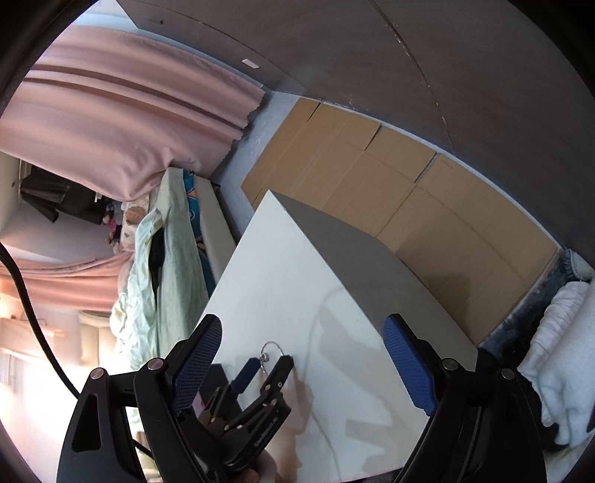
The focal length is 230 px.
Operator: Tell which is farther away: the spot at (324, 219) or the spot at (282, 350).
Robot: The spot at (324, 219) is further.
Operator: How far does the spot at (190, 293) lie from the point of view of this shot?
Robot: The camera is 64.8cm from the spot at (190, 293).
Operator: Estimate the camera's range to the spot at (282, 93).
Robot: I'd say 124.9cm.
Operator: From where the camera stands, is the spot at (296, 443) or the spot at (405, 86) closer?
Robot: Pretty sure it's the spot at (296, 443).
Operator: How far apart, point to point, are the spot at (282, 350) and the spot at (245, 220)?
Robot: Somewhere around 105.3cm.
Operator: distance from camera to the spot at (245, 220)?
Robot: That's 121.7cm.
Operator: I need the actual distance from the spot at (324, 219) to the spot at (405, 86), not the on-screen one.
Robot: About 37.1cm.
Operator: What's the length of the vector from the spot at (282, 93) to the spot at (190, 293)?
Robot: About 136.2cm, straight-line.
